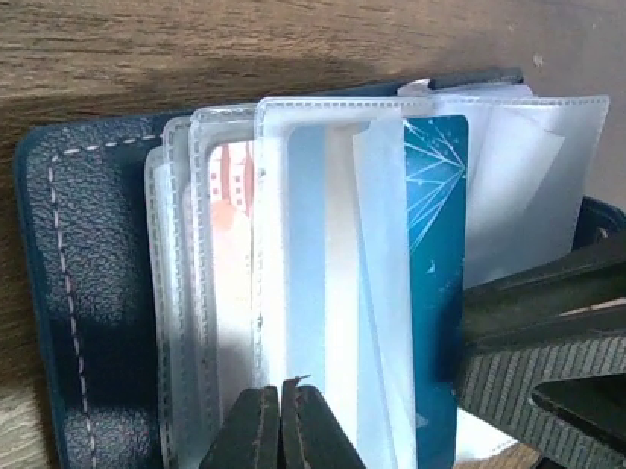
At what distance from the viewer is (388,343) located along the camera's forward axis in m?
0.118

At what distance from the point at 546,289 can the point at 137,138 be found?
0.343 ft

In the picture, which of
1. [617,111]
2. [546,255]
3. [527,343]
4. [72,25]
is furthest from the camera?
[617,111]

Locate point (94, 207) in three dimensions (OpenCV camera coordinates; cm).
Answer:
(-2.9, -0.4, 7.7)

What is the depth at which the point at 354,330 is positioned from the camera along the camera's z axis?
0.362 feet

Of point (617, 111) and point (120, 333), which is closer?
point (120, 333)

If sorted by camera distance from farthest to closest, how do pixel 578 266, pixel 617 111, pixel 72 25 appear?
pixel 617 111
pixel 578 266
pixel 72 25

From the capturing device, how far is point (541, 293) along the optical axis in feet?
0.472

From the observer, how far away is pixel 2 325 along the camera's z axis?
7.5 cm

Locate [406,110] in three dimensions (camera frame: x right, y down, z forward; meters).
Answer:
(0.017, -0.023, 0.112)

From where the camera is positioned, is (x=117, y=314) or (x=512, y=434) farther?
(x=512, y=434)

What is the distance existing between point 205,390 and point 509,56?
145 millimetres

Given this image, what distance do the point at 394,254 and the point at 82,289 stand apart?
6.0 centimetres

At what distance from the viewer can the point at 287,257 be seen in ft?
0.317

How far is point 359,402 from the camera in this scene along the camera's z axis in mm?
114

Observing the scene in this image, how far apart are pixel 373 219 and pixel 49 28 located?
62mm

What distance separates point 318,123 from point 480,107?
0.195 ft

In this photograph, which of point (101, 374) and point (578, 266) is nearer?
point (101, 374)

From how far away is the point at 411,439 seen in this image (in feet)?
0.417

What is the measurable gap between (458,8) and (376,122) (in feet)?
0.231

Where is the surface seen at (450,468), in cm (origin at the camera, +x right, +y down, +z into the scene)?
(3.2, 5.5, 14.5)

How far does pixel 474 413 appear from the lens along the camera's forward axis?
132 millimetres

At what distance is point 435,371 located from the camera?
0.436 ft
